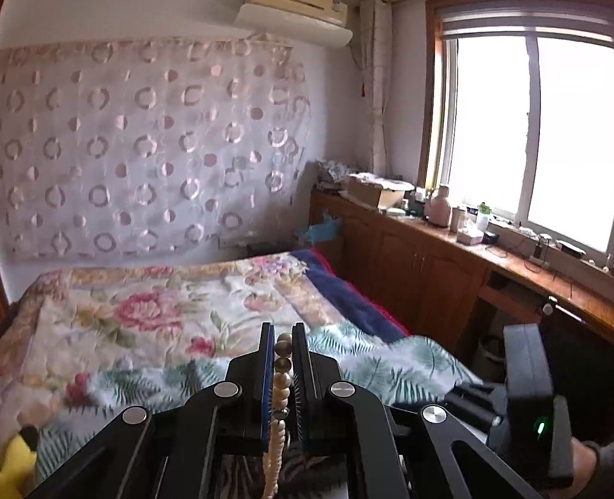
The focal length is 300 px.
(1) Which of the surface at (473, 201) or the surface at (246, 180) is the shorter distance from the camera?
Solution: The surface at (473, 201)
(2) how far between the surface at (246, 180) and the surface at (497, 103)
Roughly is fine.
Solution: 184 cm
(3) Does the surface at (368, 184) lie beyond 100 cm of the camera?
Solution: Yes
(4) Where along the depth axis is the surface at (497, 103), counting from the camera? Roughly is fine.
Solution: 146 cm
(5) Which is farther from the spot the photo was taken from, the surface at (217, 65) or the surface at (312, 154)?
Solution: The surface at (312, 154)
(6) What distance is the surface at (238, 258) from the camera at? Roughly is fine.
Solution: 223 cm
